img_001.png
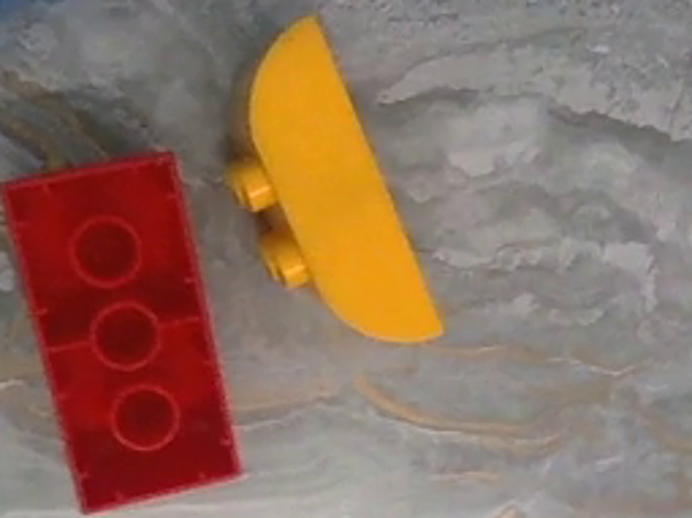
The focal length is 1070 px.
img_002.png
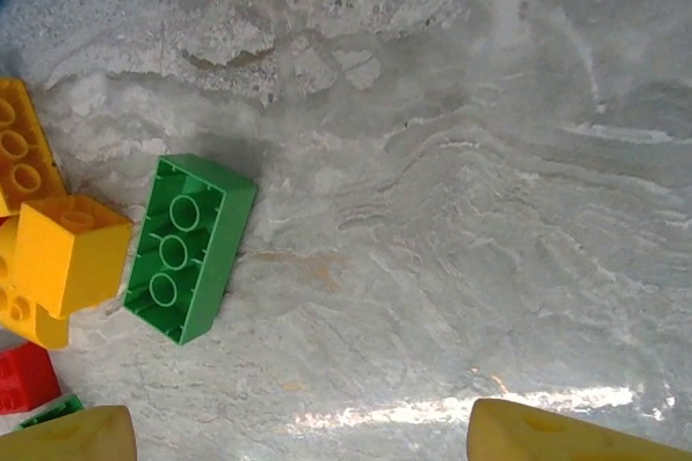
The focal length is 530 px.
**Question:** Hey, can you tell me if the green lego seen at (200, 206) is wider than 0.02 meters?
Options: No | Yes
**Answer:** Yes

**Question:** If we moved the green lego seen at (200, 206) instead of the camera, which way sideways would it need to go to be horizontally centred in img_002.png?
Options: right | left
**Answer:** right

